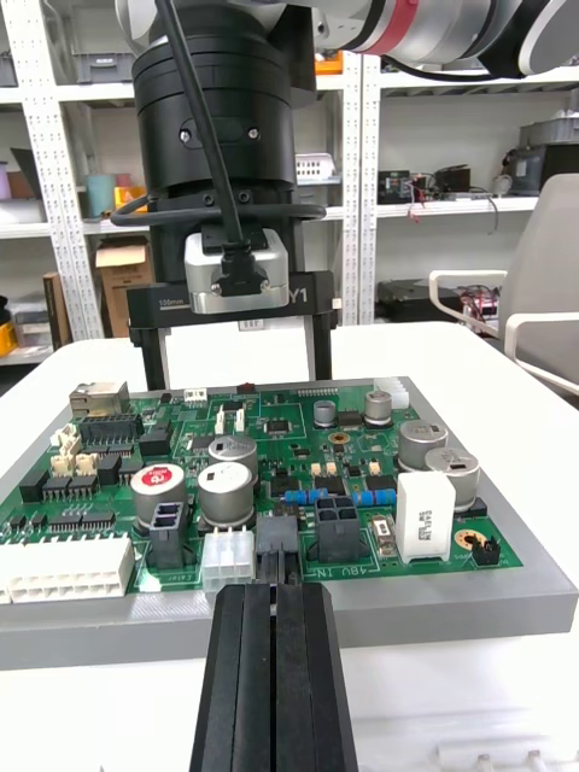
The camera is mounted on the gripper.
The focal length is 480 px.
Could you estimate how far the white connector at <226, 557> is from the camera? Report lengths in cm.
13.4 cm
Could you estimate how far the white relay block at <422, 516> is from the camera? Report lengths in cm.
13.5 cm
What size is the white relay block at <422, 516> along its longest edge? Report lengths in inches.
1.0 in
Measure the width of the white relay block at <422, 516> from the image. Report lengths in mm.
16 mm
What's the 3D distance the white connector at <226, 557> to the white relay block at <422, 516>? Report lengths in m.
0.057 m
